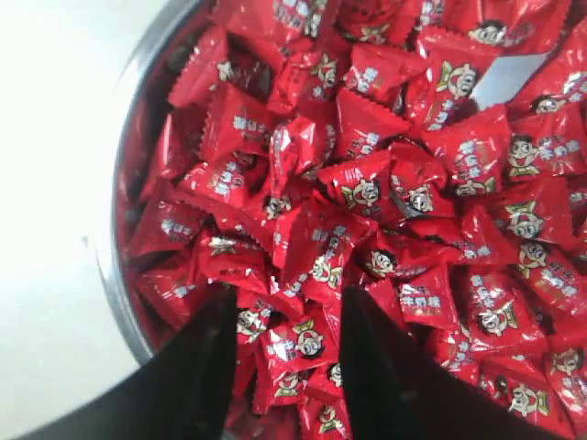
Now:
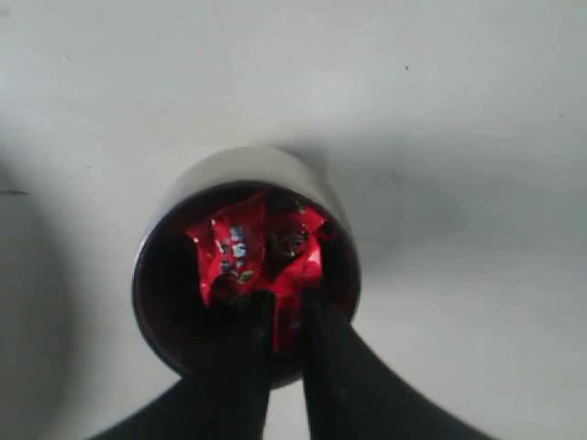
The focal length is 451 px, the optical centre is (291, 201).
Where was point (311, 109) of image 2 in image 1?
out of view
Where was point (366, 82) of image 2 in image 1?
out of view
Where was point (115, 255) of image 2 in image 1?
out of view
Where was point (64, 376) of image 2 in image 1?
out of view
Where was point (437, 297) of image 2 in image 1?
out of view
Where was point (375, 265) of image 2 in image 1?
out of view
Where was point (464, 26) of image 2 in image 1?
out of view
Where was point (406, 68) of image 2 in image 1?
out of view
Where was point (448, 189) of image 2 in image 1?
out of view
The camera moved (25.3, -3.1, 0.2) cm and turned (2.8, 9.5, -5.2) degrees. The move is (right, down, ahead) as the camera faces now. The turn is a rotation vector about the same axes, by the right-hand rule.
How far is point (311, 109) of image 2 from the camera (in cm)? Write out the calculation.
In image 1: out of view, so can't triangulate
Depth by eye ≈ 19.8 cm
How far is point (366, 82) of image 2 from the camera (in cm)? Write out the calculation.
In image 1: out of view, so can't triangulate
Depth by eye ≈ 19.7 cm
